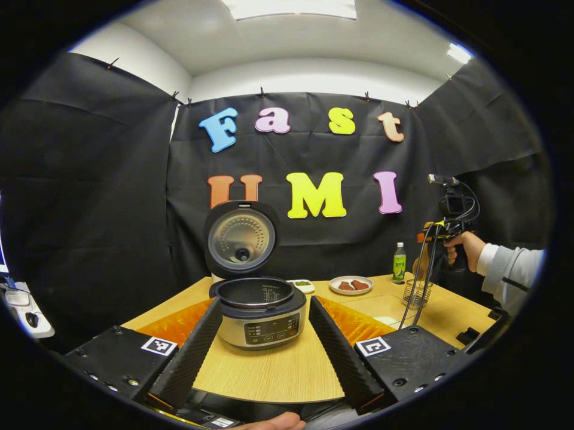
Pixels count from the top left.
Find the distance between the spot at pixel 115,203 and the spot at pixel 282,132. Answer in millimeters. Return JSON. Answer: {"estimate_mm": 1092}
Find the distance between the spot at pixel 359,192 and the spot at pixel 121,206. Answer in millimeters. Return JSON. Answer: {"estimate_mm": 1366}
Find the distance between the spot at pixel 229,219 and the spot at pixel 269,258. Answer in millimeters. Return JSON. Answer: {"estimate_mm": 186}
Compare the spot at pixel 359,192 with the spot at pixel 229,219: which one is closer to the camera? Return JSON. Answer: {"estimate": "spot at pixel 229,219"}
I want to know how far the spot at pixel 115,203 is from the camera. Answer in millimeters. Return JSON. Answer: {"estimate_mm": 662}
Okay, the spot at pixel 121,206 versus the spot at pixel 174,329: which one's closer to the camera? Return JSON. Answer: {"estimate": "spot at pixel 174,329"}
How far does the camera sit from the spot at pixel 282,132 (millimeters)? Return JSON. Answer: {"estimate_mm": 1119}
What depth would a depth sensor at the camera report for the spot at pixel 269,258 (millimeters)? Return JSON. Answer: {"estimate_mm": 569}
